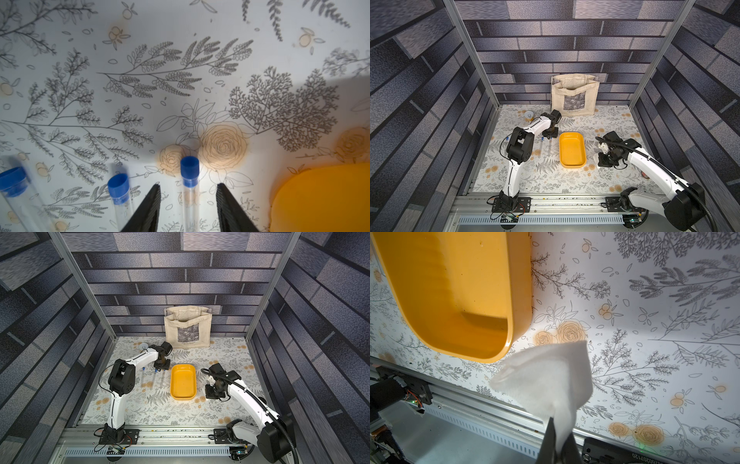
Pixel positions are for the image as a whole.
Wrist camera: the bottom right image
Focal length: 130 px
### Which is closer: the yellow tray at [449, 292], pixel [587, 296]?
pixel [587, 296]

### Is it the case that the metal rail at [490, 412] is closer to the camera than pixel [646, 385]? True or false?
False.

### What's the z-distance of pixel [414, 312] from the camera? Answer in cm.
17

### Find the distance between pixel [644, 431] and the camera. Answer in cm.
19

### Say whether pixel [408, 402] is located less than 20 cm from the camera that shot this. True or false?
False.

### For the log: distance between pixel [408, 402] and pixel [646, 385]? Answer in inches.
23

